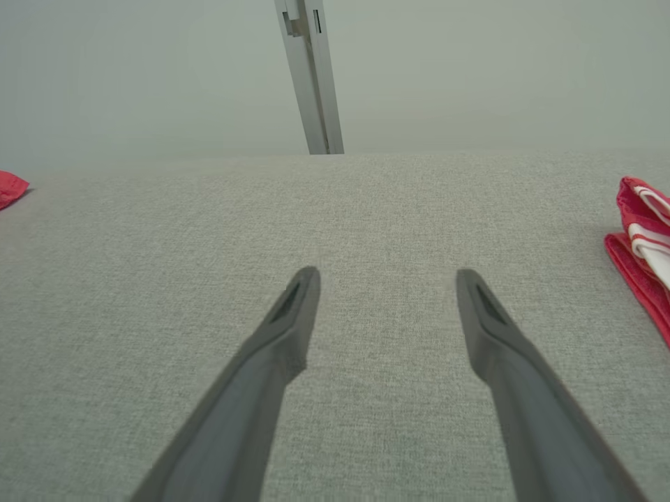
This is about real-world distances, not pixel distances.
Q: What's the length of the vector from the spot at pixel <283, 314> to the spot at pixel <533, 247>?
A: About 20.7 cm.
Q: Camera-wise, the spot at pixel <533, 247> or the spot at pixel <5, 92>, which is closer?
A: The spot at pixel <533, 247>.
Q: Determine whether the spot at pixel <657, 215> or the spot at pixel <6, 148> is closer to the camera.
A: The spot at pixel <657, 215>.
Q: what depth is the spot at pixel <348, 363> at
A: About 18.6 cm.
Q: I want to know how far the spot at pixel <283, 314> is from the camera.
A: About 9.1 cm.
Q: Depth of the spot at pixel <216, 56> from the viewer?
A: About 66.4 cm.
